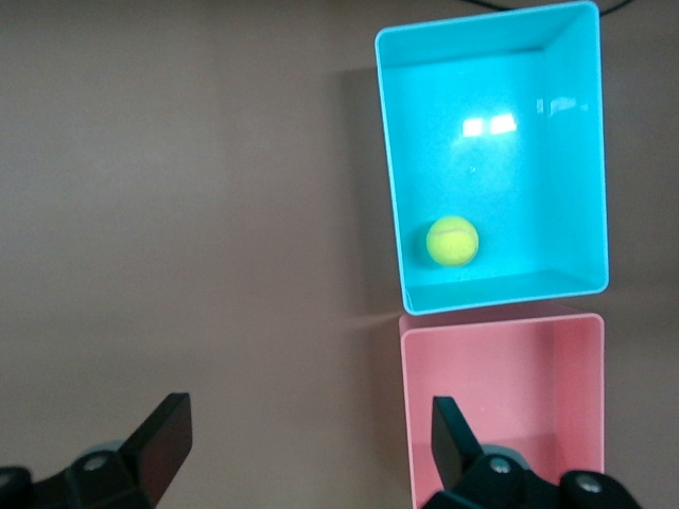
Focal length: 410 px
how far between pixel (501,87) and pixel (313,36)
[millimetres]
258 millimetres

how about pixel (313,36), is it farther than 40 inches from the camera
nope

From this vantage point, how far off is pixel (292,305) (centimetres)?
58.9 centimetres

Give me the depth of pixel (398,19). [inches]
21.1 inches

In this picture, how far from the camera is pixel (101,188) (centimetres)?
56.7 centimetres

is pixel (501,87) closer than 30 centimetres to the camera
nope

